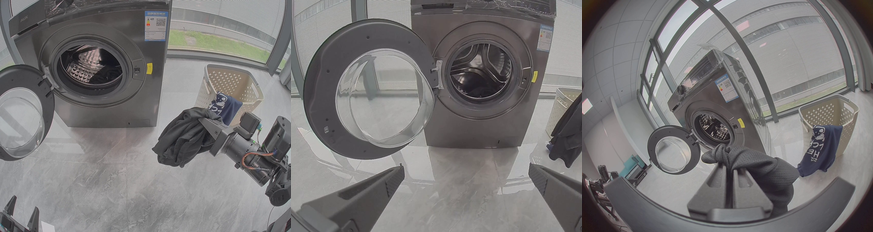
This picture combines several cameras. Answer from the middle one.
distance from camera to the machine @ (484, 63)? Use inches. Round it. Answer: About 29 in.
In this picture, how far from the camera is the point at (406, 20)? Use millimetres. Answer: About 1082 mm.
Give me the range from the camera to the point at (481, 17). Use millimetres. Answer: About 386 mm.
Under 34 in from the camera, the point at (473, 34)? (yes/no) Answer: Yes.
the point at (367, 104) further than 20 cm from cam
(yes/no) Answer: Yes.
